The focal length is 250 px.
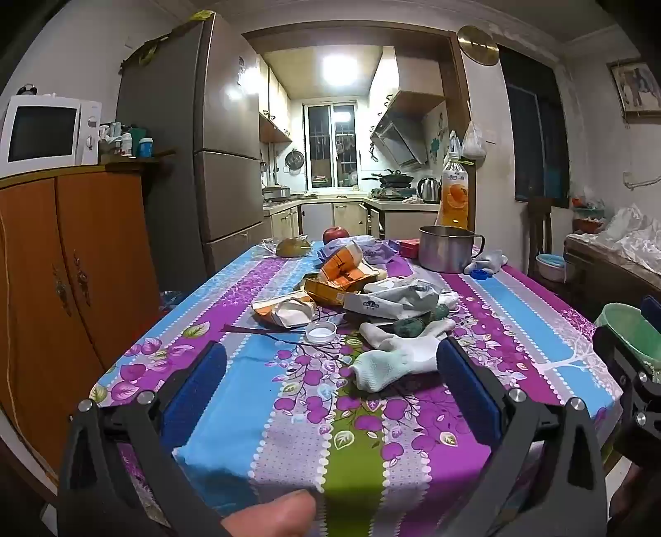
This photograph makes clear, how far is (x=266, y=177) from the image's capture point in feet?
10.847

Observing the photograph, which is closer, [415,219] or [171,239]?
[171,239]

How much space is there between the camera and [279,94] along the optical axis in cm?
241.1

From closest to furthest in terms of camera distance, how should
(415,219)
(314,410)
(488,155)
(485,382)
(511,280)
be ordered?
(485,382) → (314,410) → (511,280) → (488,155) → (415,219)

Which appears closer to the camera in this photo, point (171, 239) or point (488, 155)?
point (171, 239)

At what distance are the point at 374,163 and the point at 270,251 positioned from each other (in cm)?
318.0

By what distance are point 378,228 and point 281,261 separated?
1.298 meters

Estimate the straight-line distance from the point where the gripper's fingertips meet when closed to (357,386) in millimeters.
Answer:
119

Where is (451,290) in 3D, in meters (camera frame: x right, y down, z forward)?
(0.229, 0.035, 0.450)

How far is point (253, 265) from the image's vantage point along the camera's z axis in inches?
25.60

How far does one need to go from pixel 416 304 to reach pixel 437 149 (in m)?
2.084

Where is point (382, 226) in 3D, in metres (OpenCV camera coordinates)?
(0.367, -0.337, 1.815)

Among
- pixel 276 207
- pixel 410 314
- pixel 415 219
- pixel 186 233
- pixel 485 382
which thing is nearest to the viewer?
pixel 485 382

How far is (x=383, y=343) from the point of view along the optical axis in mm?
280

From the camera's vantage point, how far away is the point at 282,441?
177 millimetres

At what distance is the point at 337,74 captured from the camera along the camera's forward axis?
7.736 feet

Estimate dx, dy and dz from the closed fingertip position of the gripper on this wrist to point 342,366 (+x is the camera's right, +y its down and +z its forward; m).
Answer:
(0.011, 0.072, 0.144)

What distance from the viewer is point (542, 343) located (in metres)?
0.258

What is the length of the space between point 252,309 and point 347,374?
0.223 meters

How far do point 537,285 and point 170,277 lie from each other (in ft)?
4.148

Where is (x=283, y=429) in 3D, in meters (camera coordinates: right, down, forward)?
(-0.044, 0.139, 0.190)

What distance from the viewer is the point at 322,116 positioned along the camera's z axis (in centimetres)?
329.3

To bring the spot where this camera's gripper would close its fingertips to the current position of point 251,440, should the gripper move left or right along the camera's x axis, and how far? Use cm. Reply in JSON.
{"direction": "left", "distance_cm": 7.0}

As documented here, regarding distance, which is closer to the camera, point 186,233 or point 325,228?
point 186,233

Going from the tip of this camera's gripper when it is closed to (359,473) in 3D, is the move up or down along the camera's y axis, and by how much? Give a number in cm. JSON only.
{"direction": "down", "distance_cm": 11.7}

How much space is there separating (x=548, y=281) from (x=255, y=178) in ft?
6.261

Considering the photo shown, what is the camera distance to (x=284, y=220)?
2166 millimetres
